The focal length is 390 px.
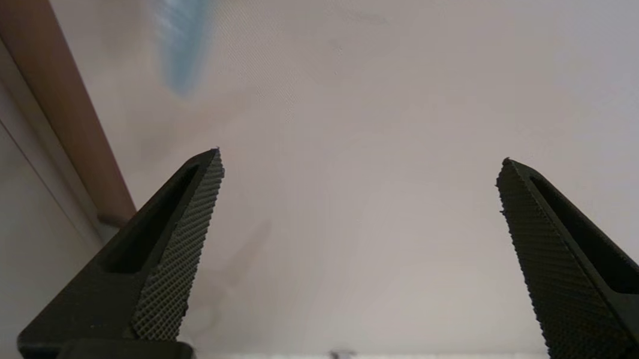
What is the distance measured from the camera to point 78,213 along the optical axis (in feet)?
2.613

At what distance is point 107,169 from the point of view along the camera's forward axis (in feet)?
2.528

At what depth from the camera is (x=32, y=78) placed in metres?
0.594

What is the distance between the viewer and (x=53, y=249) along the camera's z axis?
747 millimetres

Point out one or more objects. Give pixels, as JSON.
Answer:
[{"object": "door stop", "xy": [341, 356]}]

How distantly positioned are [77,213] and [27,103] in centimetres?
27.6

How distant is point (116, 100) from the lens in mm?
271

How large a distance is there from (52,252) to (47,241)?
0.038m

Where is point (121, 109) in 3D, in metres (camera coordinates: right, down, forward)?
(-0.142, -0.050, 0.278)

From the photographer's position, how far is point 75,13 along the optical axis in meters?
0.219

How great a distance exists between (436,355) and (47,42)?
0.916 meters

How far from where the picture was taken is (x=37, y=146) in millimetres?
640

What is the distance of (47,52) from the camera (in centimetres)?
55.9

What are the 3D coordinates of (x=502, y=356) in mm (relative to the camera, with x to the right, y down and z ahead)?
(419, 408, 870)
